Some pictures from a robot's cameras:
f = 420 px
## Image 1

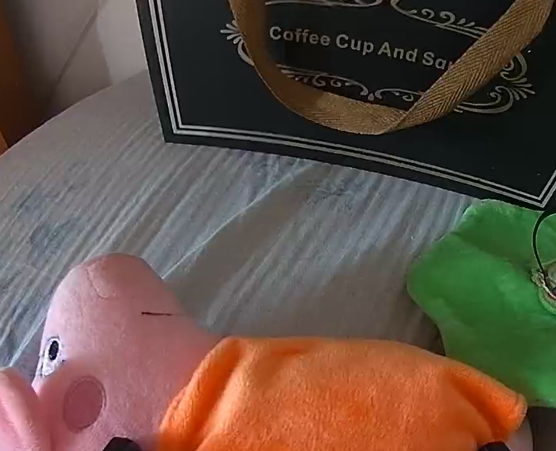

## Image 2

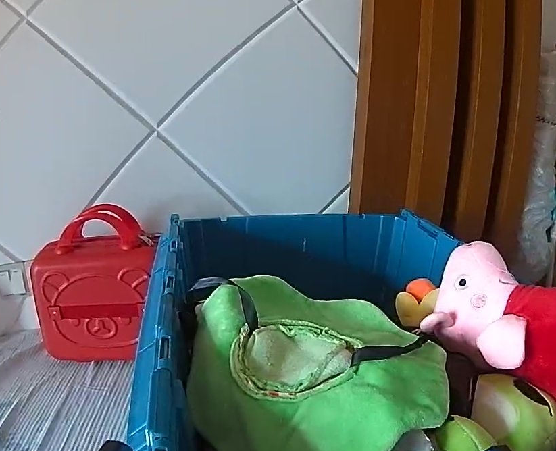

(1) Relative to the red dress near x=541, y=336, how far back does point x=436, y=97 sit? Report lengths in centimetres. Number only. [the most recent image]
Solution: 57.5
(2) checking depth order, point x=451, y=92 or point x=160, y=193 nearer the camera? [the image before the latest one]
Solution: point x=451, y=92
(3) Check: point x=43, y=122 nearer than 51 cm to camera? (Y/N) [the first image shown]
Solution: Y.
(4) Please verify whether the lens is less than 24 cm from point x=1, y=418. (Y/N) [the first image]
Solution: Y.
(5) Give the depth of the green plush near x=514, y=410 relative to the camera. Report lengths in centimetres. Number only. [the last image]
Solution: 25.5
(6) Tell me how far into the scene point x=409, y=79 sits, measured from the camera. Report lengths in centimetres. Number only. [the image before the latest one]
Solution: 20.8
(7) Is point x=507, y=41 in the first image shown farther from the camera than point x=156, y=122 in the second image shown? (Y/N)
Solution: N.
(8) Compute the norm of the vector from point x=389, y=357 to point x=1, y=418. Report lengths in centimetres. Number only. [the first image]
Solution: 12.3
